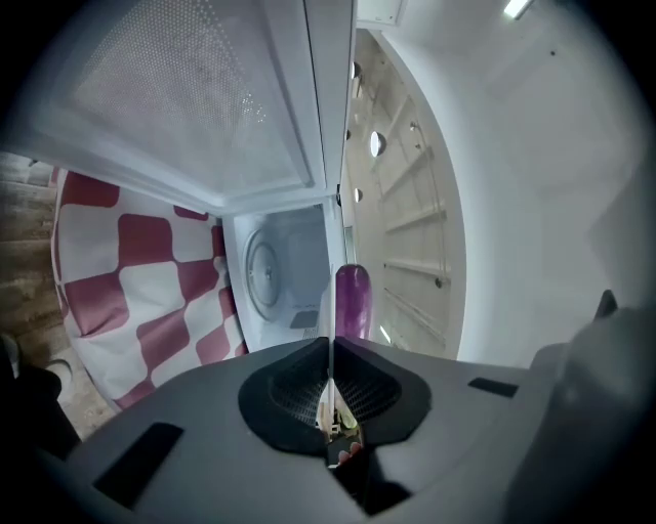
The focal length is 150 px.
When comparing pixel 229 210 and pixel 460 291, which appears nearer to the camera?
pixel 229 210

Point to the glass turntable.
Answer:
[270,271]

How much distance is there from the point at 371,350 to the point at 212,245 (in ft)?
1.01

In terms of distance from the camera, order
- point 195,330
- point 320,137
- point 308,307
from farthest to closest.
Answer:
1. point 308,307
2. point 195,330
3. point 320,137

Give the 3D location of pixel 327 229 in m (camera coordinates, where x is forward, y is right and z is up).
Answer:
(0.261, -0.002, 0.053)

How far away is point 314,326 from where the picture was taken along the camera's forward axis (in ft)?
1.18

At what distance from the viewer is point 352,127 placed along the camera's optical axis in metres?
4.33

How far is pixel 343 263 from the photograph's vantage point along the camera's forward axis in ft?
0.87

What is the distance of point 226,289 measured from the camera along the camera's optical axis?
27.3 centimetres

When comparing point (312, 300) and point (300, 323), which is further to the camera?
point (312, 300)

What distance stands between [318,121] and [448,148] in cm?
162.2

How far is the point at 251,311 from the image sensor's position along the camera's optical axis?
0.29m

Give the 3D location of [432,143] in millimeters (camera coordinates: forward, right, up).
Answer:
(1116, 995, 1131)

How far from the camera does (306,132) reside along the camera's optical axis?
105 millimetres

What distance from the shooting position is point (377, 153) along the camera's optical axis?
249.2 centimetres

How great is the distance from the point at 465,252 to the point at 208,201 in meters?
1.56

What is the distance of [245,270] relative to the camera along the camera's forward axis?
28.7 cm

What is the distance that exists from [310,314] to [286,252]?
8.25 inches
